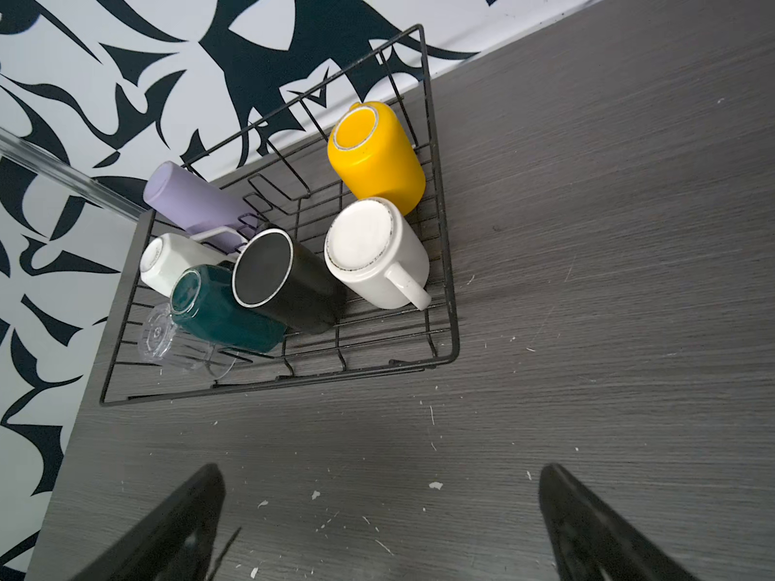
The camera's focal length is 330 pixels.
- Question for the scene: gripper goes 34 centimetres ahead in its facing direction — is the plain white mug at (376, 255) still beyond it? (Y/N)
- N
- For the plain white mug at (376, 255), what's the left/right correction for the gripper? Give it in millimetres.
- 11 millimetres to the left
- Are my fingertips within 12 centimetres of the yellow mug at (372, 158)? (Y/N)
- N
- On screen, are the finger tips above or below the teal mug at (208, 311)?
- below
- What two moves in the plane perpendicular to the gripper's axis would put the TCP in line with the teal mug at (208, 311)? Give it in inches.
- 7.1 inches to the left, 2.9 inches down
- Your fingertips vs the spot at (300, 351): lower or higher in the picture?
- lower
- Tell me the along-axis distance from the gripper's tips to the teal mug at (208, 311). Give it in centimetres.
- 22.1 centimetres
